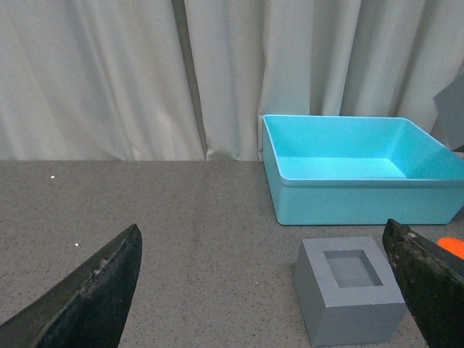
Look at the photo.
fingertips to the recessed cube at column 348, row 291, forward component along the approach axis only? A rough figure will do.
12 centimetres
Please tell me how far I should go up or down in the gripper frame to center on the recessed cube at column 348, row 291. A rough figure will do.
Down: 18 centimetres
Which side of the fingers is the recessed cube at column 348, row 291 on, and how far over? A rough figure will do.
Right: 11 centimetres
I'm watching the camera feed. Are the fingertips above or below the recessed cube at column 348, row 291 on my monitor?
Above
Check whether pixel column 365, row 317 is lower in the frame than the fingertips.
Yes
